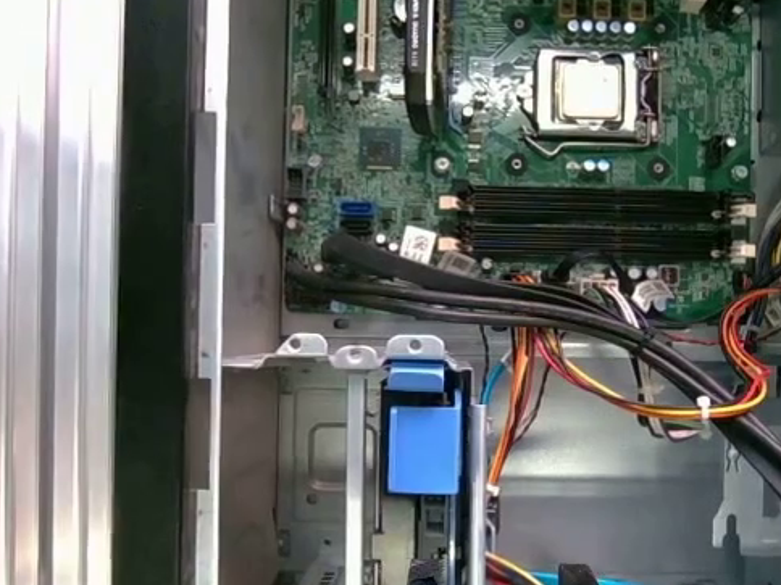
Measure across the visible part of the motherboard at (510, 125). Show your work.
Real span ≈ 24.4 cm
Opposite edges: (287, 121), (750, 130)
Span in pixels = √((750 − 287)² + (130 − 121)²) = 463 px
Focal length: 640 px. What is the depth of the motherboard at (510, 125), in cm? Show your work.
Depth = focal length × real span ÷ span in pixels = 640 × 24.4 ÷ 463 = 33.7 cm
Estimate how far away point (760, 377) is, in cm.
26.6
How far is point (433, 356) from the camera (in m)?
0.19
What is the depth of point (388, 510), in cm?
19.7
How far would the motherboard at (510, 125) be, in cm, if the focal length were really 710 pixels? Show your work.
Depth = focal length × real span ÷ span in pixels = 710 × 24.4 ÷ 463 = 37.4 cm
